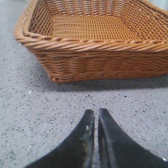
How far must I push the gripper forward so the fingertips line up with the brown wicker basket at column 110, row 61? approximately 10.4 cm
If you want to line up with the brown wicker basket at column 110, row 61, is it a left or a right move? right
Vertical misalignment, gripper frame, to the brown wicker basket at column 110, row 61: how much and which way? up 1.9 cm
